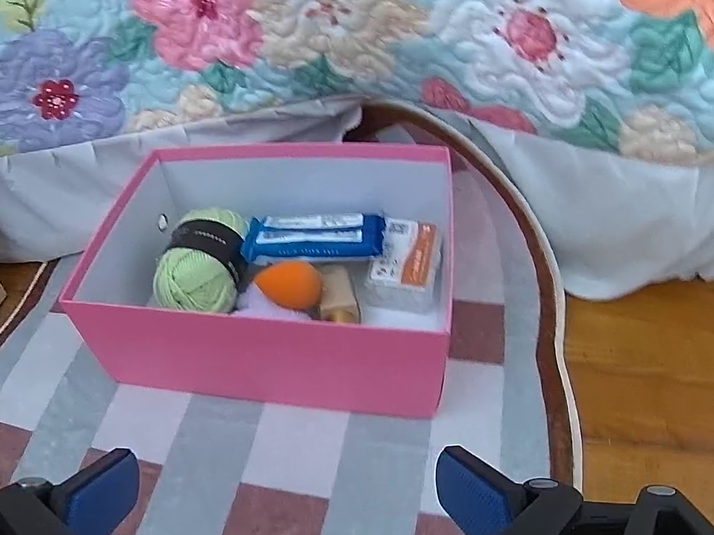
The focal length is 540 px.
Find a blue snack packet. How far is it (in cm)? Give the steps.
Pixel: (314, 237)
Endpoints: (244, 239), (383, 236)
Apparent span = √((383 − 244)² + (239 − 236)²) = 139 px
True span ≈ 12.3 cm
Distance from the camera = focal length × true span ÷ apparent span = 540 × 12.3 ÷ 139 = 47.8 cm
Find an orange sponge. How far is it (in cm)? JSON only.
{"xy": [289, 284], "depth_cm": 42.8}
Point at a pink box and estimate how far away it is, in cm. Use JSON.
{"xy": [264, 358], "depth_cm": 37.4}
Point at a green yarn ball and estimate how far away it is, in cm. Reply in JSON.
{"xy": [200, 268], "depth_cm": 43.7}
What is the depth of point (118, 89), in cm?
49.7
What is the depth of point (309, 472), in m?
0.385
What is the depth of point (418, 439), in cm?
39.0
